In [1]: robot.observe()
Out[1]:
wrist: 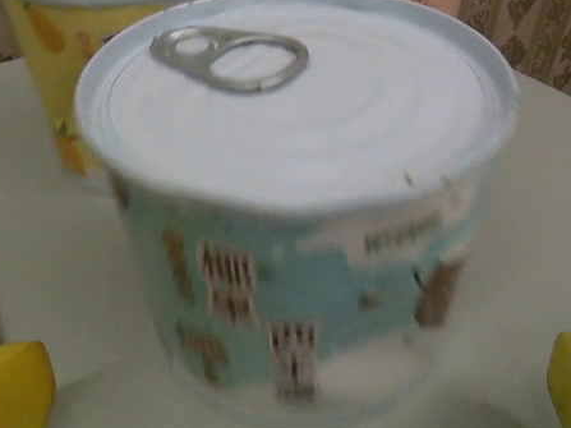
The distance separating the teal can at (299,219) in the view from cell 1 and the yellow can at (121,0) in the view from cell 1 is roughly 3.2in.
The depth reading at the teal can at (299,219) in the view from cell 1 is 2.5in.
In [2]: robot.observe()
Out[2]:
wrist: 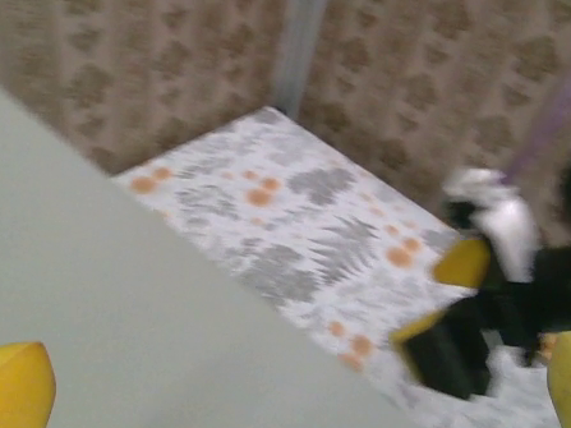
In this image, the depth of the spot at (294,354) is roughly 8.9in.
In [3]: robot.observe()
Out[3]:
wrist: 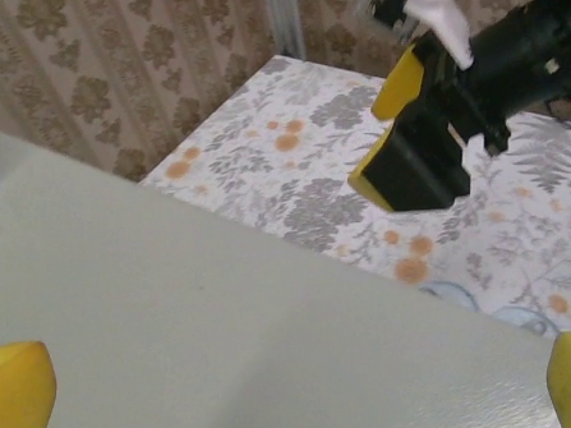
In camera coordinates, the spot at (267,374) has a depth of 7.4in.
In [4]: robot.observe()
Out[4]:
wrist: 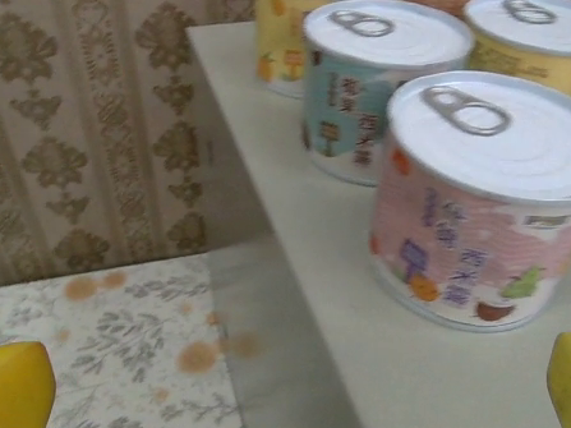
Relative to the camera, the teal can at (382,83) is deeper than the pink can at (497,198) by 2.4in.
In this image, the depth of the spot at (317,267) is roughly 7.7in.
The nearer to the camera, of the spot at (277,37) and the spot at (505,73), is the spot at (505,73).
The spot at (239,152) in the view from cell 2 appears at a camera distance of 34.6in.
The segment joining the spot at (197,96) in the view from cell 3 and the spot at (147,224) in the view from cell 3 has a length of 26.0in.
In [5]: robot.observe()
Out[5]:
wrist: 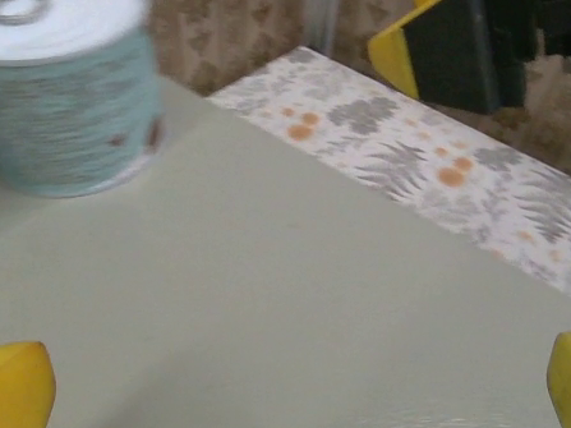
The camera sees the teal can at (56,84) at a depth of 6.3in.
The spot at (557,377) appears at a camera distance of 3.7in.
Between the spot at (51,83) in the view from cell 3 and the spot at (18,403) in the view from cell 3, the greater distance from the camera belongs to the spot at (51,83) in the view from cell 3.
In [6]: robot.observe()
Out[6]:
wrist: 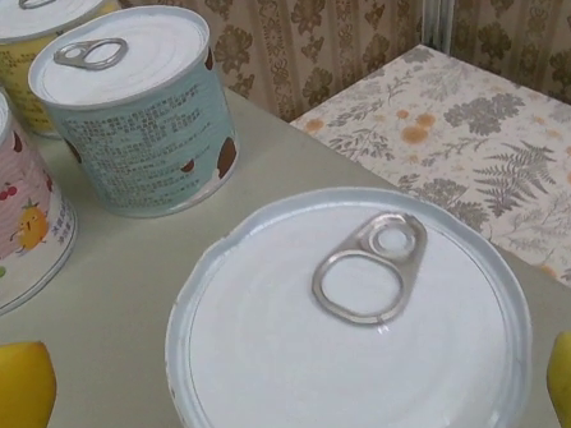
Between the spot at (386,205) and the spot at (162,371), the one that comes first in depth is the spot at (386,205).
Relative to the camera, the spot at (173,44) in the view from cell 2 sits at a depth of 28.6in.
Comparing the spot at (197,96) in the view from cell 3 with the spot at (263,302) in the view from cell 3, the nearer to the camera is the spot at (263,302) in the view from cell 3.
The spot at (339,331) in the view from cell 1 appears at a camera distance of 3.3in.
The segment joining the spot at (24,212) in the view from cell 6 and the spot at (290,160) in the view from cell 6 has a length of 4.4in.
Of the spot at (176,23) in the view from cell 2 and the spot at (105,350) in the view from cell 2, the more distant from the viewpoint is the spot at (176,23) in the view from cell 2.
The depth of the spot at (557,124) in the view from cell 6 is 28.7in.
